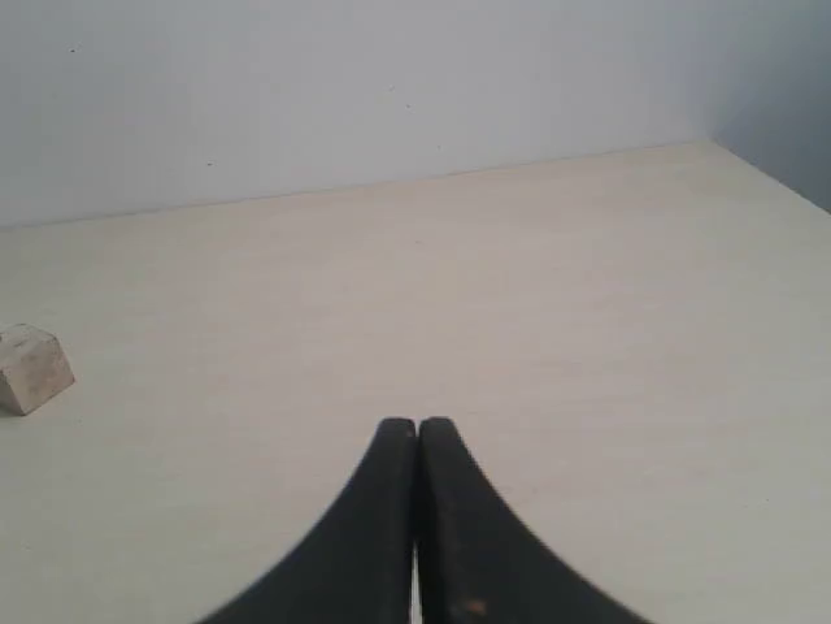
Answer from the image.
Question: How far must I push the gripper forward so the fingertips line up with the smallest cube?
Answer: 0.272m

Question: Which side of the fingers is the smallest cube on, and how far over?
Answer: 0.240m left

